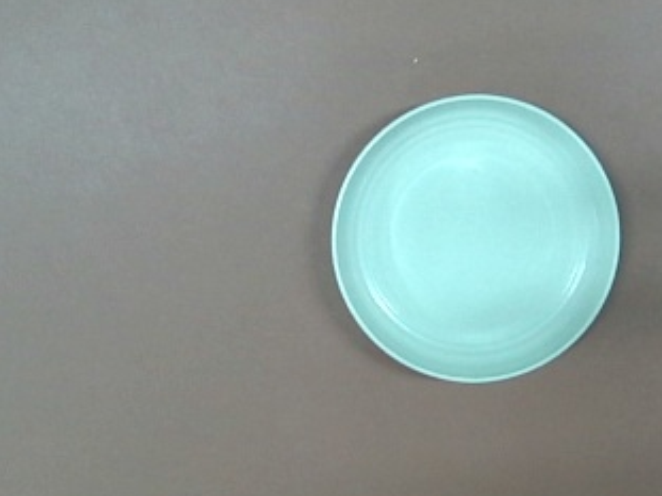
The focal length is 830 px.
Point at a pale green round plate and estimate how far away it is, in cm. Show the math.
Position in the image: (475, 224)
Edges: (475, 96), (475, 382)
Size in pixels = 382 - 96 = 286 px
True size ≈ 18.2 cm
Depth = focal length × true size / size in pixels = 830 × 18.2 / 286 = 52.8 cm
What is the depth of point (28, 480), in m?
0.562
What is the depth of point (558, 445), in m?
0.558
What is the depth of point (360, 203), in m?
0.526
